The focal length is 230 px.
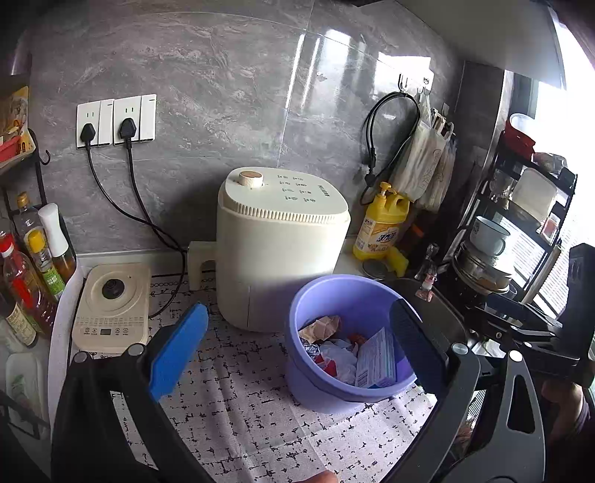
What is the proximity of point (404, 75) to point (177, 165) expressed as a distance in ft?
1.940

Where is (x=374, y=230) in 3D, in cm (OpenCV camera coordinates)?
(21.6, -2.1, 61.0)

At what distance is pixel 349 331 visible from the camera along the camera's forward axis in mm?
375

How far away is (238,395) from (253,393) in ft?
0.084

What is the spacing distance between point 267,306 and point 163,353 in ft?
0.970

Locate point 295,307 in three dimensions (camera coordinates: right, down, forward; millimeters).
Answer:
(-1, 85, 270)

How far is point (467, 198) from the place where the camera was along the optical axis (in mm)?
582

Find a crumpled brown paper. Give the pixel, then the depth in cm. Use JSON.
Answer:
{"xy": [322, 327], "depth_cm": 34.0}

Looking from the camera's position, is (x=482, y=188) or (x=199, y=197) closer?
(x=199, y=197)

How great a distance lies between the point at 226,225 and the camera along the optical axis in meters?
0.294

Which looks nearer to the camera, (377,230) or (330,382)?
(330,382)

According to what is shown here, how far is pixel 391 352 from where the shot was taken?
27.9 centimetres

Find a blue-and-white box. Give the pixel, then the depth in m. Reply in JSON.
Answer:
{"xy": [376, 359], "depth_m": 0.282}

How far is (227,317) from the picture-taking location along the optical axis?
390 mm

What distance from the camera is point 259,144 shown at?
43.5cm

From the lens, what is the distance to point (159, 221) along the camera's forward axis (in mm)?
431

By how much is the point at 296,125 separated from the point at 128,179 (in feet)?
1.196

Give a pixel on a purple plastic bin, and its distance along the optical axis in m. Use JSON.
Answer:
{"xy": [316, 375], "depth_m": 0.199}

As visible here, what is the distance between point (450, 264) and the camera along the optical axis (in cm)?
62.9

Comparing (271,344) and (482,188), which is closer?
(271,344)

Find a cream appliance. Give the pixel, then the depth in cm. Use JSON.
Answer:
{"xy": [279, 245], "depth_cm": 29.8}
